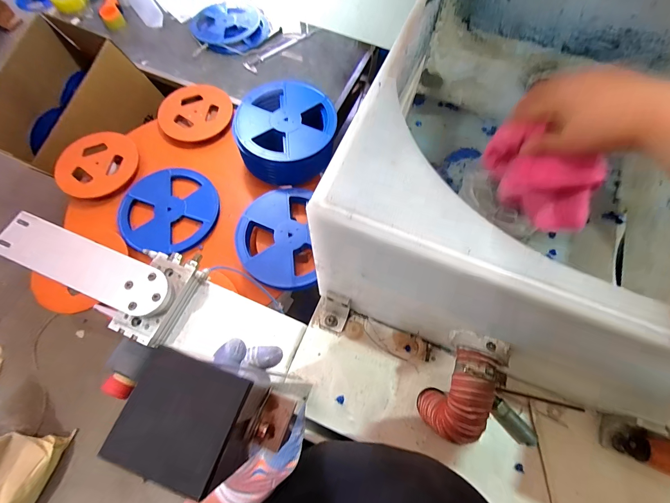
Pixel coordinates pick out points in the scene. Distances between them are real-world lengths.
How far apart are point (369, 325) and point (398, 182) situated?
0.886ft

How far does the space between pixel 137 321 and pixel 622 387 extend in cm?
62.5

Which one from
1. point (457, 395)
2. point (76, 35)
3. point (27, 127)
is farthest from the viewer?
point (27, 127)

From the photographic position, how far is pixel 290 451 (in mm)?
239

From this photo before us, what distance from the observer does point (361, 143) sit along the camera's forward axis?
26.6 cm

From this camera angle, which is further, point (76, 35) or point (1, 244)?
point (76, 35)

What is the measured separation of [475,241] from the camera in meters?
0.234

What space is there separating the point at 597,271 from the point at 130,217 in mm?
1223

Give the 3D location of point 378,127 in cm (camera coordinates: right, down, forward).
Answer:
(3.7, -10.6, 27.0)

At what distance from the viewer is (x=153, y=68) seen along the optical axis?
1319 mm

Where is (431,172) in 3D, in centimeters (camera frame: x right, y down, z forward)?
(7.8, -6.4, 25.6)

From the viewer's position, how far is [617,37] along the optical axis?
0.433 metres

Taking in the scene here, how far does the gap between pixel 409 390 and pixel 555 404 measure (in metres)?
0.196

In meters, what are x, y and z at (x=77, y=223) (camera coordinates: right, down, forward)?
(-0.831, -0.089, 1.017)

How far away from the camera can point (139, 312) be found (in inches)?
16.31

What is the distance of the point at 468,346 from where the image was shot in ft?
1.146

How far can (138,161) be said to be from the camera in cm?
110.5

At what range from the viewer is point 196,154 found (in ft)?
3.829

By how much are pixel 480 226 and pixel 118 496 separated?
1768mm

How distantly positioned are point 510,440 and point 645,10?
58.3 cm

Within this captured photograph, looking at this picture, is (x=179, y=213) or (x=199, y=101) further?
(x=199, y=101)

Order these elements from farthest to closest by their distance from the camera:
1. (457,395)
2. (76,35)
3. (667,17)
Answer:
(76,35), (667,17), (457,395)

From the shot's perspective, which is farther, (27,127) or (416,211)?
(27,127)
